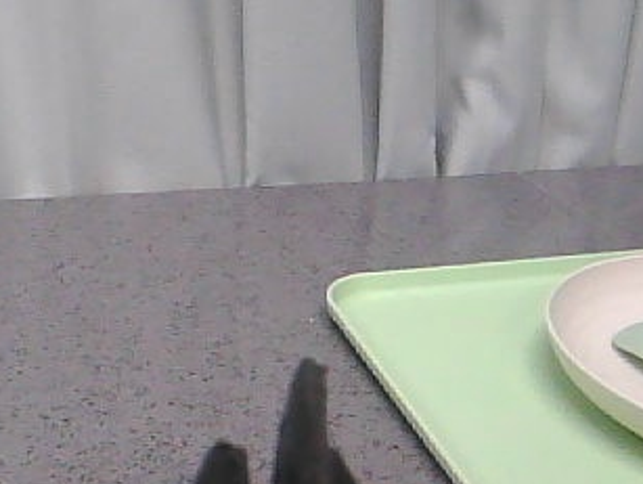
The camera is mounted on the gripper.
depth of the spot at x=5, y=143 ... 73.3 centimeters.
depth of the spot at x=449, y=53 ... 82.8 centimeters.
depth of the spot at x=9, y=154 ... 73.8 centimeters.
depth of the spot at x=34, y=166 ... 74.7 centimeters.
depth of the spot at x=208, y=74 ... 75.9 centimeters.
depth of the spot at x=32, y=260 ... 64.2 centimeters.
distance camera to the spot at x=53, y=413 ... 47.8 centimeters.
